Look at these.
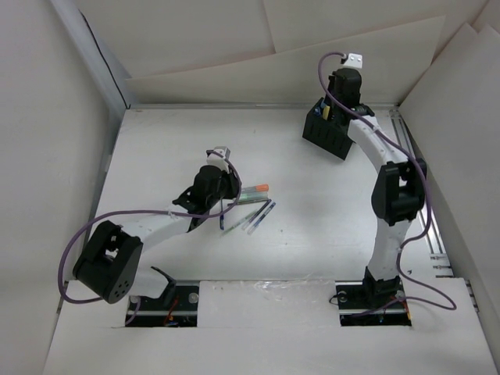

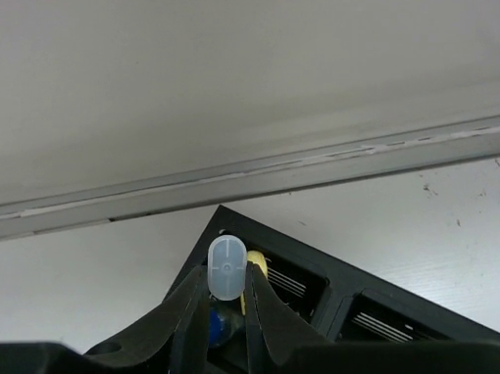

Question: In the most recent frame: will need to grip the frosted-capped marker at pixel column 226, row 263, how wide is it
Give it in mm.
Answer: approx. 13 millimetres

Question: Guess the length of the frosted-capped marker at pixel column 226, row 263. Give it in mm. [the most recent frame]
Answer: approx. 23 millimetres

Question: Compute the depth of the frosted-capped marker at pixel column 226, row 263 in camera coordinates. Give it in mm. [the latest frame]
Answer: approx. 136 millimetres

